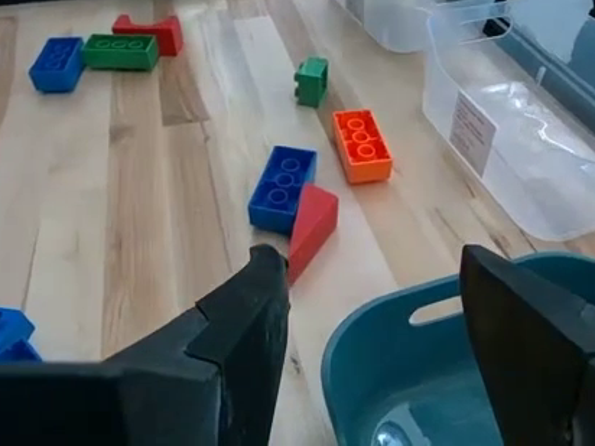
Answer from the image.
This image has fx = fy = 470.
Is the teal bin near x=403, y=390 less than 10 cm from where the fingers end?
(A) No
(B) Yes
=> (A)
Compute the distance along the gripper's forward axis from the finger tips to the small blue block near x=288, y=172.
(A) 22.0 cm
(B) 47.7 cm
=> (A)
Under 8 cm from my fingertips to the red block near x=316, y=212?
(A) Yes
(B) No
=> (B)
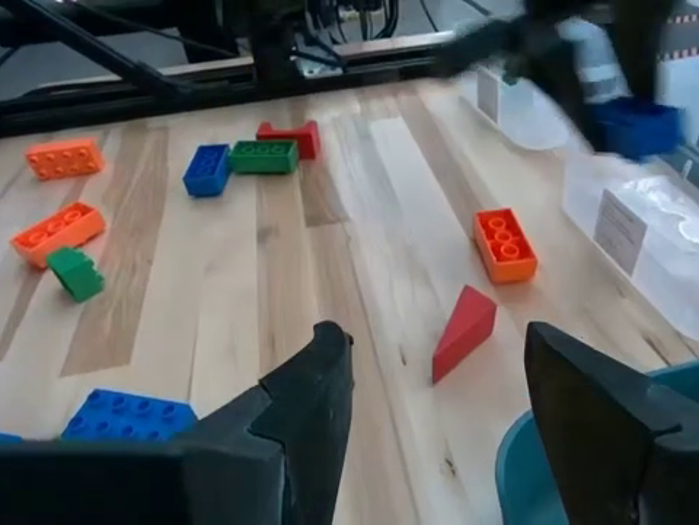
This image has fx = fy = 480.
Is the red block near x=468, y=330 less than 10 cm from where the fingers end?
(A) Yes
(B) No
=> (B)
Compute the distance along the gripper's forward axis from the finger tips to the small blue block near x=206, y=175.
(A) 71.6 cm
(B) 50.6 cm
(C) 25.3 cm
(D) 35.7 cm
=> (D)
